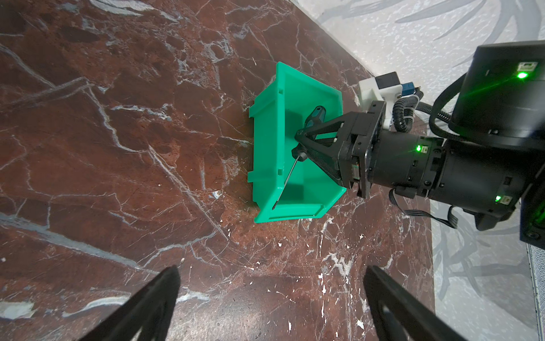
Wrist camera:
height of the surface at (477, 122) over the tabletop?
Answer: approximately 8.7 inches
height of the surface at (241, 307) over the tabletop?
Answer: approximately 0.0 inches
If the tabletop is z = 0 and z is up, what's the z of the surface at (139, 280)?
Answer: approximately 0.0 inches
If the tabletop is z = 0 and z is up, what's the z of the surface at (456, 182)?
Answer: approximately 7.9 inches
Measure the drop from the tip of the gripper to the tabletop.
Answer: approximately 6.5 inches
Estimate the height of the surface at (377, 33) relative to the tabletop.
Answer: approximately 2.0 inches
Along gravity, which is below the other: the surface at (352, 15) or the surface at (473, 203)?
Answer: the surface at (352, 15)
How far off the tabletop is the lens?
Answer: approximately 9.8 inches
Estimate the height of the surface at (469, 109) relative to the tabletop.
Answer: approximately 8.5 inches
